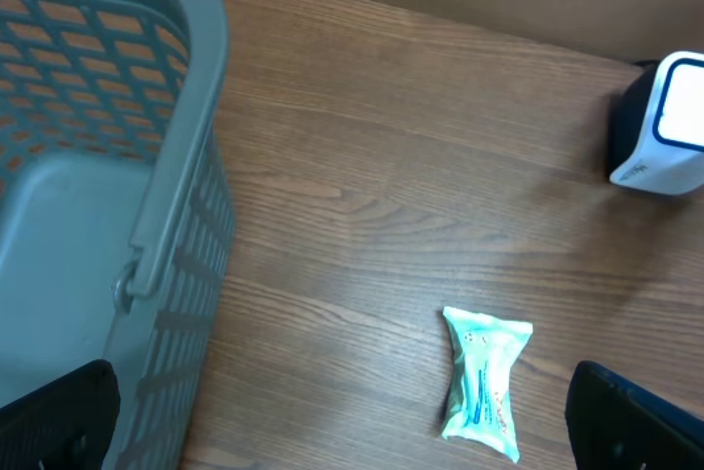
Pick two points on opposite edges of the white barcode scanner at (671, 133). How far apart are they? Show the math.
True span ≈ 14.4 cm
Endpoints: (660, 193), (688, 52)
Apparent span = sqrt((688 - 660)^2 + (193 - 52)^2) = 144 px
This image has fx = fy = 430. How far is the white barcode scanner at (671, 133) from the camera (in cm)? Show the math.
Depth = focal length * true span / apparent span = 430 * 14.4 / 144 = 43.0 cm
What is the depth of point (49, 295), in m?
0.433
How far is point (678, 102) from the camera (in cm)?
42.4
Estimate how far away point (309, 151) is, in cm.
48.8
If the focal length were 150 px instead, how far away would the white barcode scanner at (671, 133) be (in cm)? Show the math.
Depth = focal length * true span / apparent span = 150 * 14.4 / 144 = 15.0 cm
